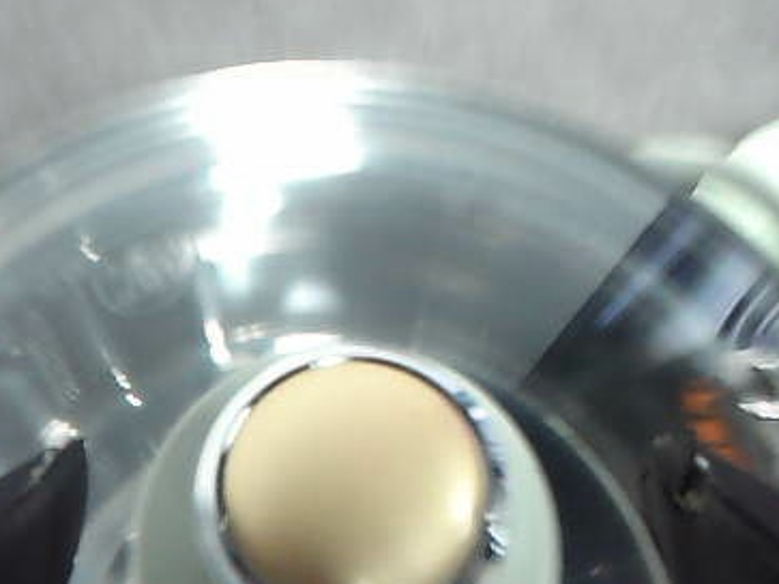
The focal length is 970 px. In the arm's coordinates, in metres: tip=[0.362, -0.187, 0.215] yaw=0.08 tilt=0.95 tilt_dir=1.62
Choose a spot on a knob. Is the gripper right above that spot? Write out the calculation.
Knob: at (355, 494)
Spot straight below the gripper: (366, 493)
Gap right in the picture ≈ -0.002 m
Gap up in the picture ≈ -0.001 m
Picture right, in the arm's axes = (cos(yaw), sin(yaw)) = (cos(0.08), sin(0.08)) = (0.997, 0.080)
Picture up, in the arm's axes = (-sin(yaw), cos(yaw)) = (-0.080, 0.997)
Move = gap right × picture right + gap up × picture up = -0.002 × (0.997, 0.080) + (-0.001) × (-0.080, 0.997) = (-0.002, -0.001) m
Goal = tip + move = (0.362, -0.187) + (-0.002, -0.001) = (0.360, -0.188) m
Length of the move = √((-0.002)² + (-0.001)²) = 0.002 m
Lined up (within 0.02 m)? 0.002 < 0.02, so yes
